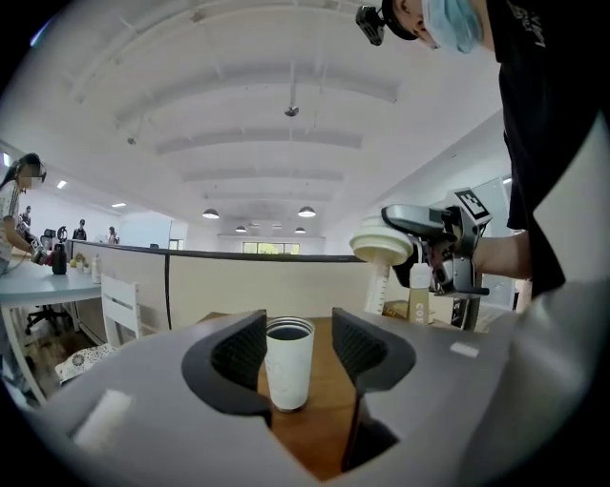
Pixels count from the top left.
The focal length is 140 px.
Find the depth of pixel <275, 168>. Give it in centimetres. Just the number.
385.2
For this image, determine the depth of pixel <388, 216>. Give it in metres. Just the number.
0.157
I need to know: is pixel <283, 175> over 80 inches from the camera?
Yes.
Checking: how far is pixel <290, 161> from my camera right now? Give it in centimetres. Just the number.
361.1
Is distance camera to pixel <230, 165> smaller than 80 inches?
No.
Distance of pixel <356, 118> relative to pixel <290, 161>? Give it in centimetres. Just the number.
197.7
